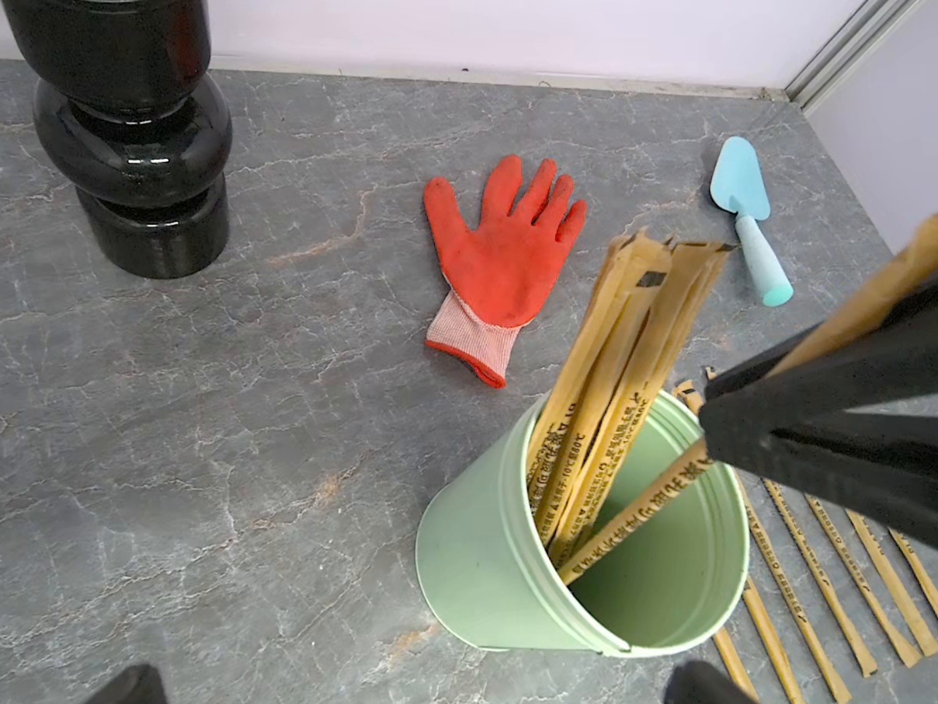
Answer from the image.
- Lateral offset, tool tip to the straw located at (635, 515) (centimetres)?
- Right: 8.0 centimetres.
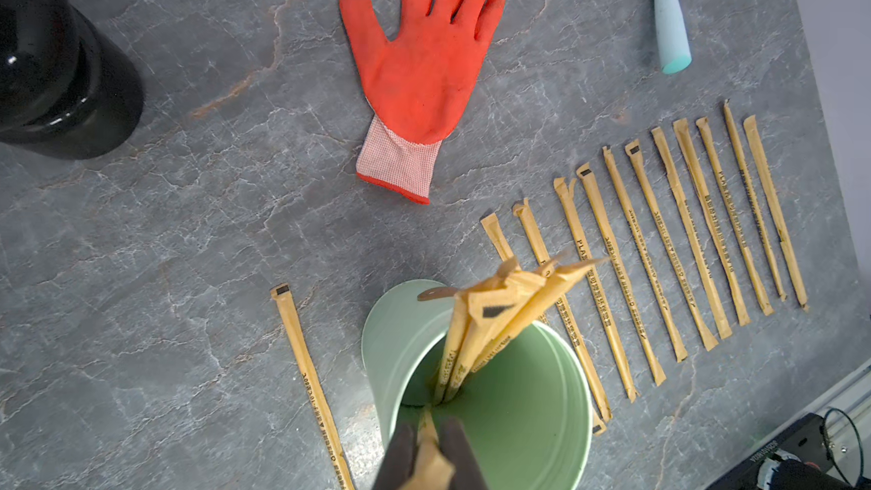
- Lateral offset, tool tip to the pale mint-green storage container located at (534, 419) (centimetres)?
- Right: 6.9 centimetres.
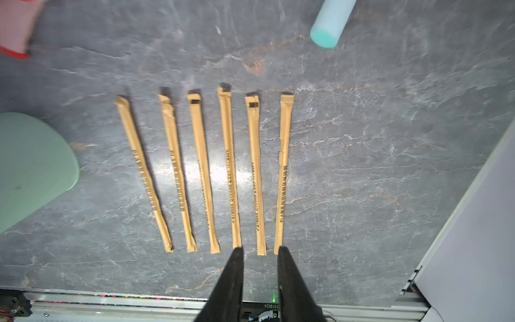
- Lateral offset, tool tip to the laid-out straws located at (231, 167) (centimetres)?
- Left: 3.7 centimetres.
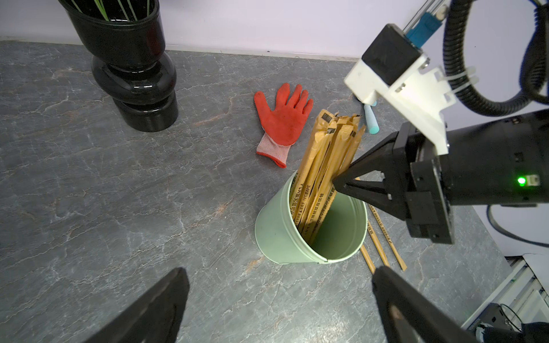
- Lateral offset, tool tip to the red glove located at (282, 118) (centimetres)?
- Right: 1.4 centimetres.
